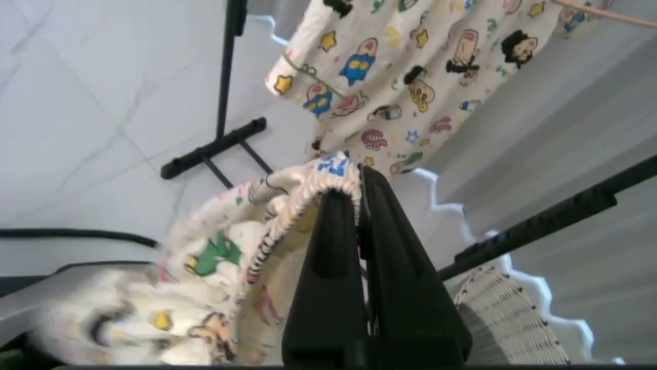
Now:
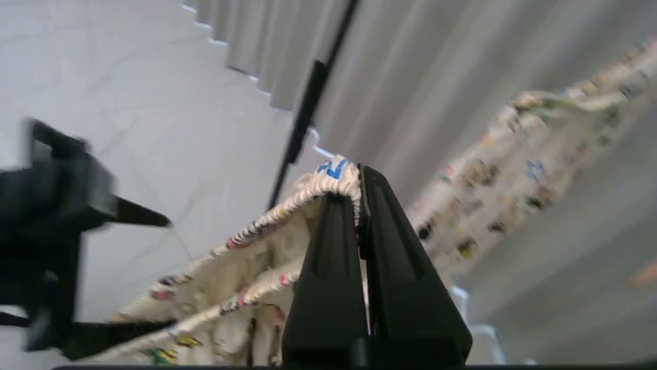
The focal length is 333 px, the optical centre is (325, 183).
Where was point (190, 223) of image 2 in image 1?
[138, 123]
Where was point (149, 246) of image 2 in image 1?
[96, 149]
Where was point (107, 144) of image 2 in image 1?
[22, 39]
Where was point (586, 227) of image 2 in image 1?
[556, 89]
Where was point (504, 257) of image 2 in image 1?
[473, 133]
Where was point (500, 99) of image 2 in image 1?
out of view
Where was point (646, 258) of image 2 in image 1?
[610, 113]
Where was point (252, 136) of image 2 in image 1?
[198, 25]
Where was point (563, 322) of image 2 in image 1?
[525, 189]
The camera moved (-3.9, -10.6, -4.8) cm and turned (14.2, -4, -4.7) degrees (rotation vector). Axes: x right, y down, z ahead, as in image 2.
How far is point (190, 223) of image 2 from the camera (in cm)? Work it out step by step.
Same point in image 1: (138, 123)
Lens distortion: small
With the camera's turn undone = (138, 123) rotated by (-14.2, 4, 4.7) degrees = (172, 193)
Parallax in y = 193 − 223 = -30 px
Pixels from centre = 193 − 183 = 10 px
Depth = (focal length × move down − pixels from centre × move ahead) / parallax = (333 × (-10.6) − 10 × (-4.8)) / (-30) = (-3529.8 − (-48)) / (-30) = -3481.8 / (-30) = 116.1 cm
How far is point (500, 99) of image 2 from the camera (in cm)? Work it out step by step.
Same point in image 1: out of view, so can't triangulate
Estimated depth ≈ 99.9 cm
